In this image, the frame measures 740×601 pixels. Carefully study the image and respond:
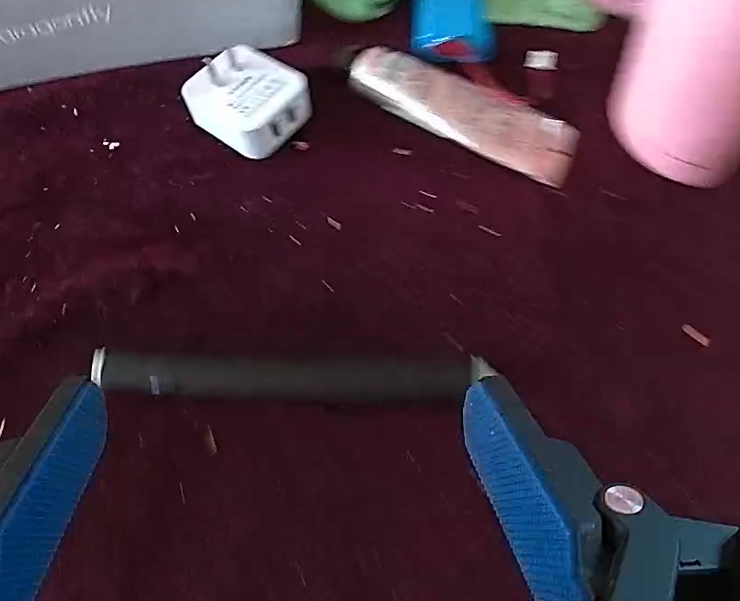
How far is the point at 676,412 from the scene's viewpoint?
0.187 m

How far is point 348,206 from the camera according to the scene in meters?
0.230

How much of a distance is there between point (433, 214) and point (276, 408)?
0.098 meters

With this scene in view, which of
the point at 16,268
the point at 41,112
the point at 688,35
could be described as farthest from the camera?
the point at 41,112

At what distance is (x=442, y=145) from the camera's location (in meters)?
0.241

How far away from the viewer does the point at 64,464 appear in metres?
0.088

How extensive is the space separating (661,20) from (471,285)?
135mm

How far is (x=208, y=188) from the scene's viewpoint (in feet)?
0.776

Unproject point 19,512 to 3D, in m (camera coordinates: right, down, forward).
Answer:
(-0.051, 0.034, 0.070)

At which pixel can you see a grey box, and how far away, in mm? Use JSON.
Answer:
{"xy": [92, 7], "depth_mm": 225}

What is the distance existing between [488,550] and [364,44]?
236mm

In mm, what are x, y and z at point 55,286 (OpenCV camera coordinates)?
(-136, -4, 218)

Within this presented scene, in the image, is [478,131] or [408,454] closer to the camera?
[408,454]

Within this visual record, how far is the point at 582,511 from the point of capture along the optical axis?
0.255 feet

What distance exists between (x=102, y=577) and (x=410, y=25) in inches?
11.41

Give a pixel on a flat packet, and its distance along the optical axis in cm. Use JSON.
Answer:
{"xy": [461, 114], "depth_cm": 23.6}

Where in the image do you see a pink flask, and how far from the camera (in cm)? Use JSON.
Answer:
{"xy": [712, 25], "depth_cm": 16.0}

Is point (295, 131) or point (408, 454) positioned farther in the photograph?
point (295, 131)

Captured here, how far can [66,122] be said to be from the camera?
0.845 feet

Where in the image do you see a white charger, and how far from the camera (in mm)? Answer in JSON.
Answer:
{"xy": [249, 100], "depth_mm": 226}

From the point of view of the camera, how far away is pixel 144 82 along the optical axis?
0.866ft
